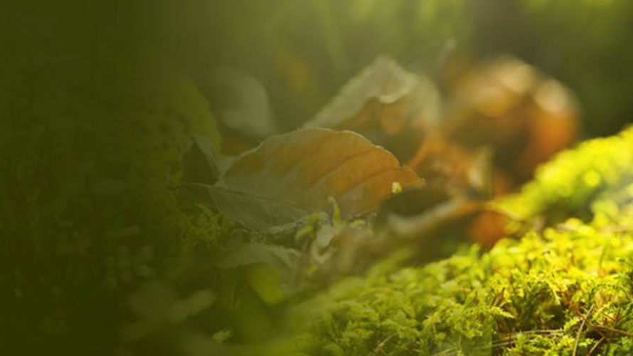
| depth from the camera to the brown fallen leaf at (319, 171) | 0.32 m. |
